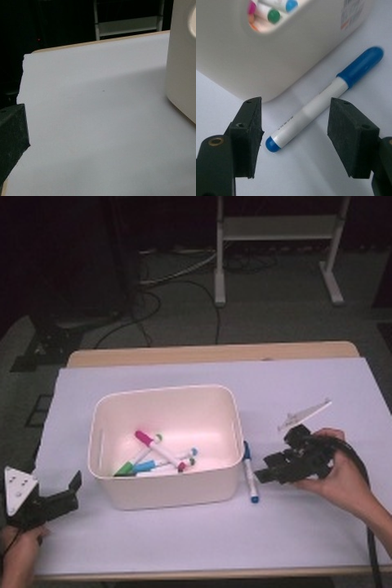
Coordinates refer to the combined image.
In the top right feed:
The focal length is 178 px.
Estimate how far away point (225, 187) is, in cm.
4.8
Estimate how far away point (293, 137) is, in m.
0.160
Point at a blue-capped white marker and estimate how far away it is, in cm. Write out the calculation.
Location: (322, 104)
Edge pixels: (268, 148), (381, 49)
Span in the image = sqrt((381 - 268)**2 + (148 - 49)**2) = 150 px
True span ~ 13.5 cm
Depth = focal length * true span / span in the image = 178 * 13.5 / 150 = 16.0 cm
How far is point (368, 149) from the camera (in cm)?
7.2
